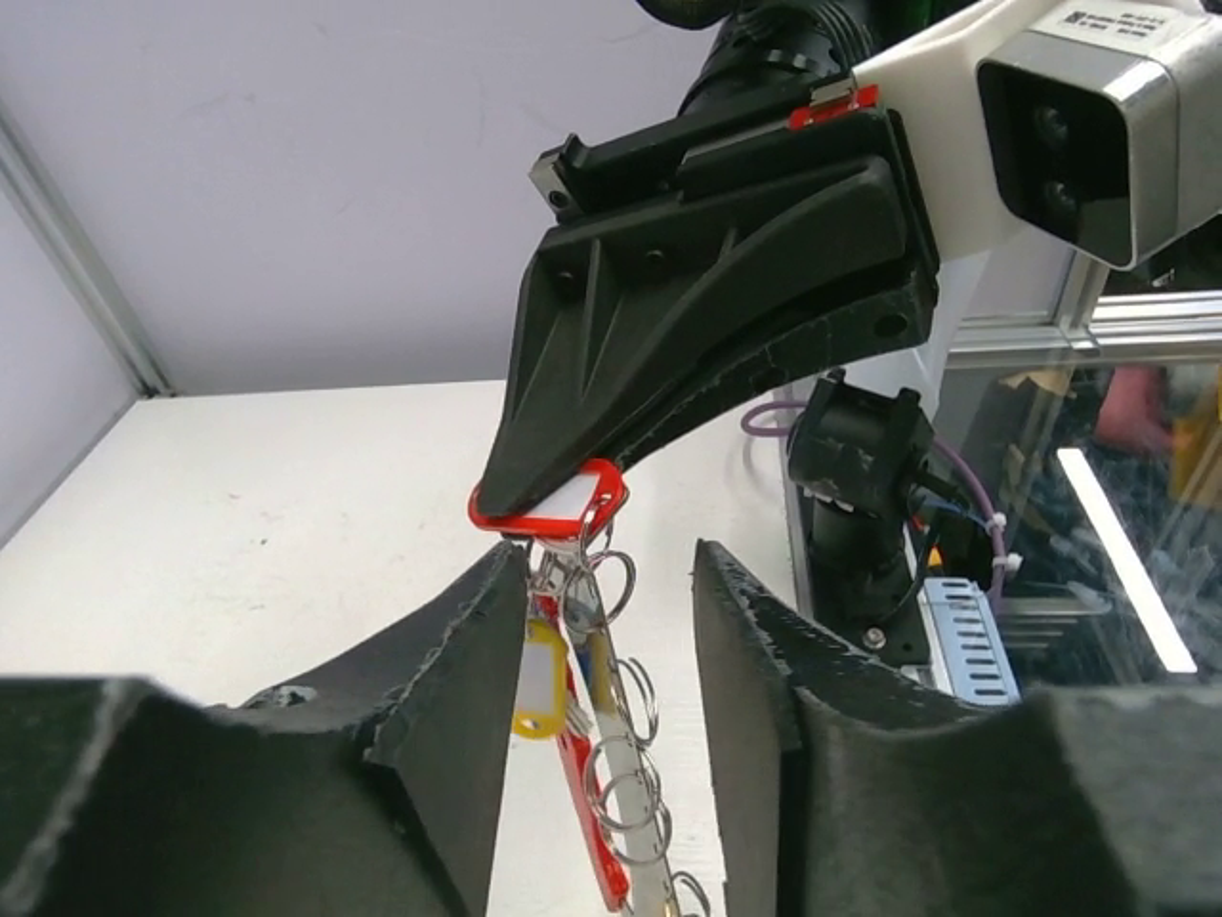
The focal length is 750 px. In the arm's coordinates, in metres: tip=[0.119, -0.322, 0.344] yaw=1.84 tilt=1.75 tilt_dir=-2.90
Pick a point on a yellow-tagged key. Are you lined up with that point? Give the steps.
Yellow-tagged key: pixel (541, 702)
Spot straight below the gripper: (648, 742)
Gap right in the picture ≈ -0.028 m
Gap up in the picture ≈ 0.009 m
Picture right, in the arm's axes = (cos(yaw), sin(yaw)) = (cos(1.84), sin(1.84)) = (-0.266, 0.964)
Picture up, in the arm's axes = (-sin(yaw), cos(yaw)) = (-0.964, -0.266)
Move = gap right * picture right + gap up * picture up = -0.028 * (-0.266, 0.964) + 0.009 * (-0.964, -0.266) = (-0.001, -0.029) m
New position = tip + move = (0.119, -0.322) + (-0.001, -0.029) = (0.118, -0.351) m
Length of the move = sqrt((-0.001)^2 + (-0.029)^2) = 0.029 m
Lined up (within 0.02 m)? 0.029 >= 0.02, so no
